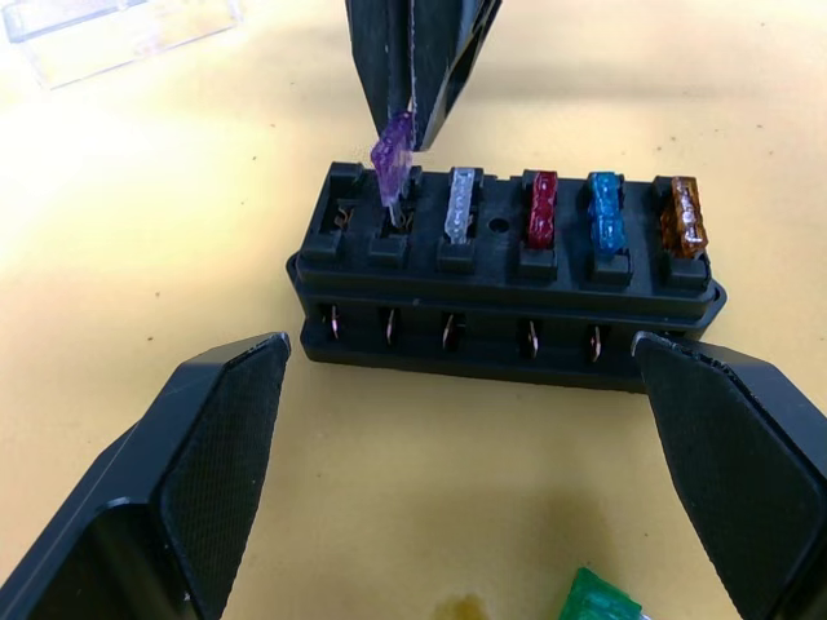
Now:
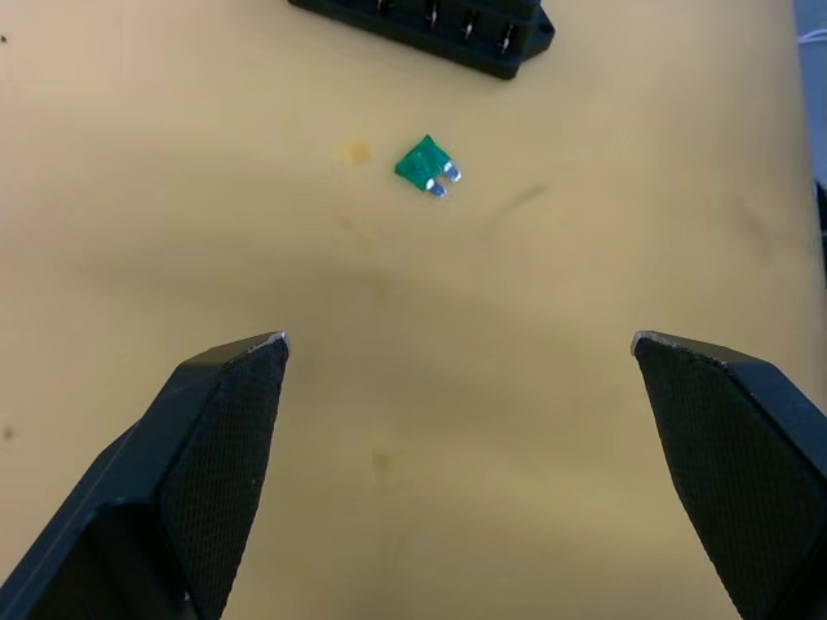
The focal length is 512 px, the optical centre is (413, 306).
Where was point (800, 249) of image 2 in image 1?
out of view
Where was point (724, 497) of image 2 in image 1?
on the gripper
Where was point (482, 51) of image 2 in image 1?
[619, 368]
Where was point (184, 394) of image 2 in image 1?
on the gripper
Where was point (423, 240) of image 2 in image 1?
out of view
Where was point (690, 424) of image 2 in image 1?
on the gripper
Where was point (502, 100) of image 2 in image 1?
hidden
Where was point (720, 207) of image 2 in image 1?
out of view
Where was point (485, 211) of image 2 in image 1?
out of view
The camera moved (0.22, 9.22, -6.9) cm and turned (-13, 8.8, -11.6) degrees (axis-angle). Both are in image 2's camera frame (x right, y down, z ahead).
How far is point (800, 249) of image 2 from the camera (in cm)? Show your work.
In image 1: out of view, so can't triangulate
Estimated depth ≈ 19.5 cm
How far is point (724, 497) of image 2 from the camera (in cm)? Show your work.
In image 1: it moves with the camera, so can't triangulate
Estimated depth ≈ 7.2 cm
